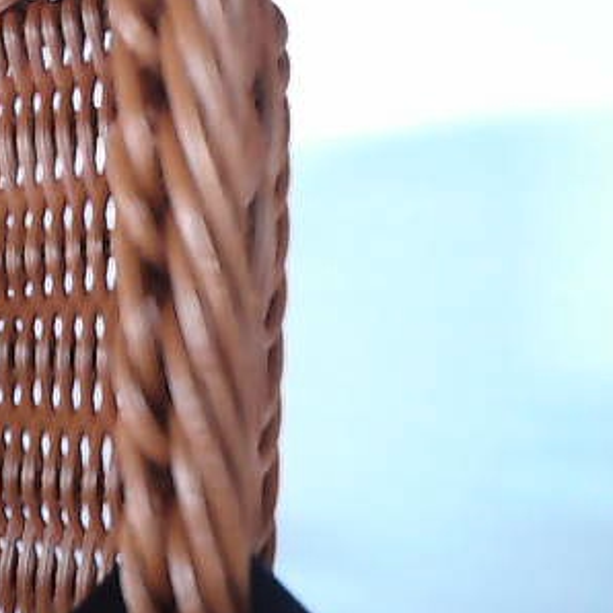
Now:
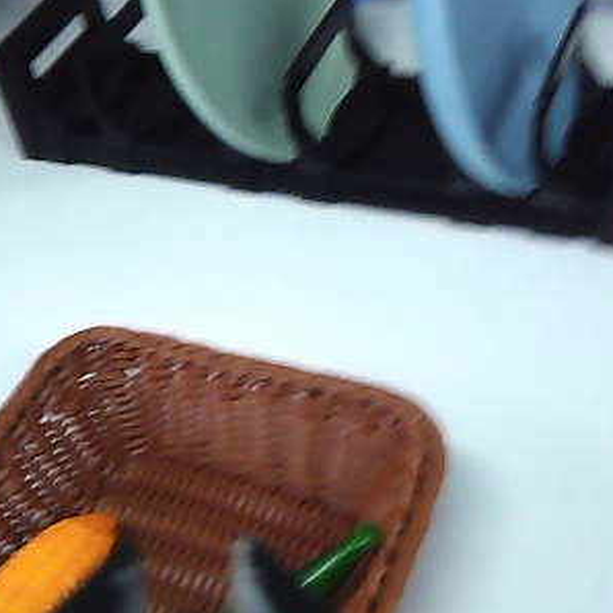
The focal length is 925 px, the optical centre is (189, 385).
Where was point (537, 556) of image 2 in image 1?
out of view
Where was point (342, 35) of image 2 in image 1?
out of view
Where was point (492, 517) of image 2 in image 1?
out of view
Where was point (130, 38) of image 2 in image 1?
out of view
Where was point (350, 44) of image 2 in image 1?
out of view
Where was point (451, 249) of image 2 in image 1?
out of view
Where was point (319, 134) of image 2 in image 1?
out of view
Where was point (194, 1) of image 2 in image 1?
out of view
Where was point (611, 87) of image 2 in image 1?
out of view
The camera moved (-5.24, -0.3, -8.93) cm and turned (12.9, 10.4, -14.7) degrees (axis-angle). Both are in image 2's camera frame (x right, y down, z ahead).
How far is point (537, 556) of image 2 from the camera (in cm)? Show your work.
In image 1: out of view, so can't triangulate
Depth ~ 39.9 cm
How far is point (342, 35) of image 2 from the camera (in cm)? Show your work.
In image 1: out of view, so can't triangulate
Depth ~ 60.2 cm
